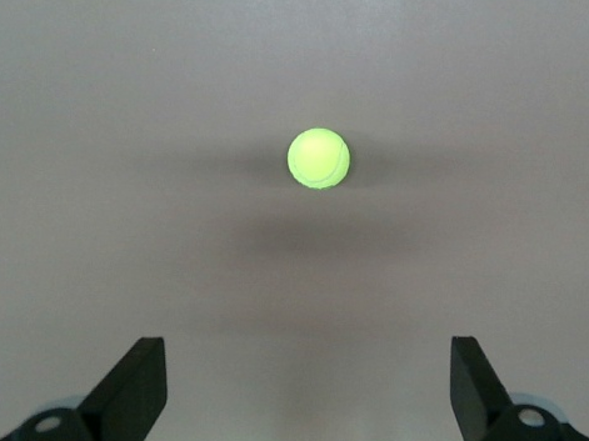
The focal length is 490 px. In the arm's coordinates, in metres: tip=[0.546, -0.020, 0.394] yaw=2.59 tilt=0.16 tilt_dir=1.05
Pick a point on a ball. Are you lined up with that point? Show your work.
Ball: pixel (318, 158)
Going straight down, the gripper lands at: (327, 148)
Gap right in the image: about -0.009 m
Gap up in the image: about -0.009 m
Image right, in the arm's axes = (cos(yaw), sin(yaw)) = (cos(2.59), sin(2.59)) = (-0.852, 0.524)
Image up, in the arm's axes = (-sin(yaw), cos(yaw)) = (-0.524, -0.852)
Move = gap right * image right + gap up * image up = -0.009 * (-0.852, 0.524) + (-0.009) * (-0.524, -0.852) = (0.012, 0.003) m
Target = tip + move = (0.546, -0.020) + (0.012, 0.003) = (0.558, -0.017) m
Distance to move = sqrt(0.012^2 + 0.003^2) = 0.012 m
Lined up (within 0.02 m)? 0.012 < 0.02, so yes
